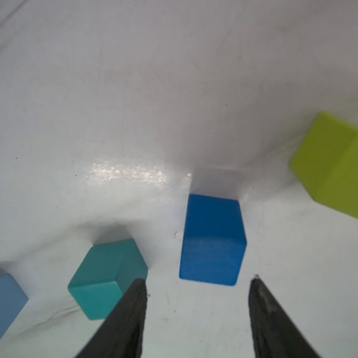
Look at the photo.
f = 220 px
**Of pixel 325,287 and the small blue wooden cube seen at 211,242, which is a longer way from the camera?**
pixel 325,287

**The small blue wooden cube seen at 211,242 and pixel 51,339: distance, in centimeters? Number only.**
20.7

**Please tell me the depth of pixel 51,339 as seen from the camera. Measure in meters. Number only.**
0.217

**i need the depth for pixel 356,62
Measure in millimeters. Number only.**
85

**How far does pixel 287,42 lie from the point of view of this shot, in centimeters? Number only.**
8.5

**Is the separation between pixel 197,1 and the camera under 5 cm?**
no

